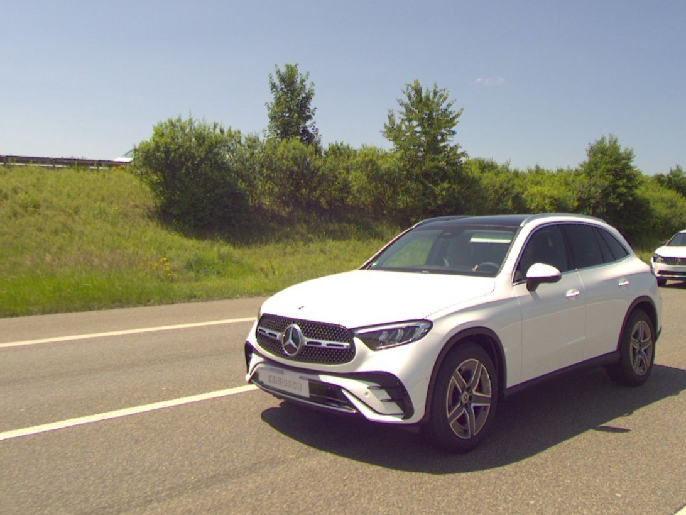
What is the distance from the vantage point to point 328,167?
91.6 ft

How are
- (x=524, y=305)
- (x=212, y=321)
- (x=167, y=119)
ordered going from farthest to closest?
(x=167, y=119)
(x=212, y=321)
(x=524, y=305)

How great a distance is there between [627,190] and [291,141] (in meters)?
27.2

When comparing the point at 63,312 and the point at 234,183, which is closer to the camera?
the point at 63,312

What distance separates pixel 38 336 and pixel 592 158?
145 feet

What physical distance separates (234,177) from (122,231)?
586cm

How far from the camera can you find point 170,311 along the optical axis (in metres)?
11.4

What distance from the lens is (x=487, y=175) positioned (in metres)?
38.6

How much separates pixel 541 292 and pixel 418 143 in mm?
29725

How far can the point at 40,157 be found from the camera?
82.3ft

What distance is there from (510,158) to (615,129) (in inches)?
312

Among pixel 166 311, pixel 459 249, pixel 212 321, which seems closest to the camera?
pixel 459 249

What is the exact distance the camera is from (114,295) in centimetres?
1265

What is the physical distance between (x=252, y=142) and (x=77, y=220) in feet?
27.5

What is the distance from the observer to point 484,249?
6.60m

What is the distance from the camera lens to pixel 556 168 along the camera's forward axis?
163ft

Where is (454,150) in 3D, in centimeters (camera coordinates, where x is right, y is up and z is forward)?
(563, 525, 3198)

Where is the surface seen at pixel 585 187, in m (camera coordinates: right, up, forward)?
(16.75, 4.77, 44.51)

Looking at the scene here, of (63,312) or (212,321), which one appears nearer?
(212,321)

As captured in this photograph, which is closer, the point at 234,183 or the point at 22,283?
the point at 22,283

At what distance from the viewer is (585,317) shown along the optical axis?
5484 millimetres

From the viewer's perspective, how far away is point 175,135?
2371 cm

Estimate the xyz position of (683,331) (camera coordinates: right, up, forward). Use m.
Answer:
(5.06, -1.05, 9.74)
